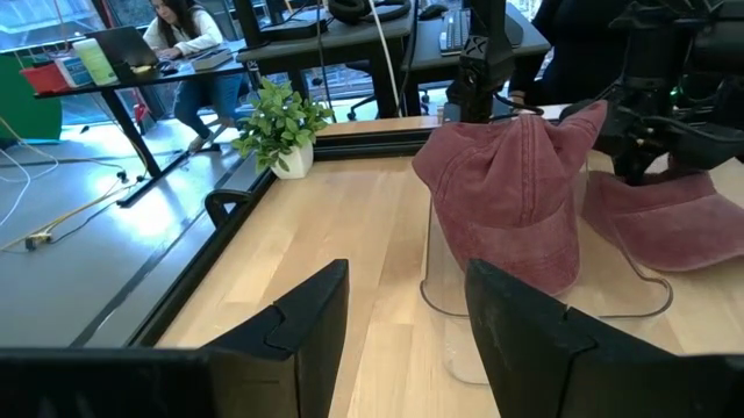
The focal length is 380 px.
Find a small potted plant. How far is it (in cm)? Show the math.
Location: (285, 121)
Edge pixels: (262, 170), (299, 96)
Size in pixels = √((299 - 262)² + (170 - 96)²) = 83 px
Real size ≈ 13.9 cm
Distance from the camera = focal length × real size / size in pixels = 380 × 13.9 / 83 = 63.6 cm
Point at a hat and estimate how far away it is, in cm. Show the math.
Location: (496, 170)
Edge pixels: (414, 169), (572, 197)
Size in pixels = √((572 - 414)² + (197 - 169)²) = 160 px
Real size ≈ 14.0 cm
Distance from the camera = focal length × real size / size in pixels = 380 × 14.0 / 160 = 33.2 cm
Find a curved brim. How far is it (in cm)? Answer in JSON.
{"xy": [533, 251], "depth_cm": 34.0}
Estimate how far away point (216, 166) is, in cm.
282.9
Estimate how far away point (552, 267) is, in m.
0.353
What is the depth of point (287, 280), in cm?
48.3
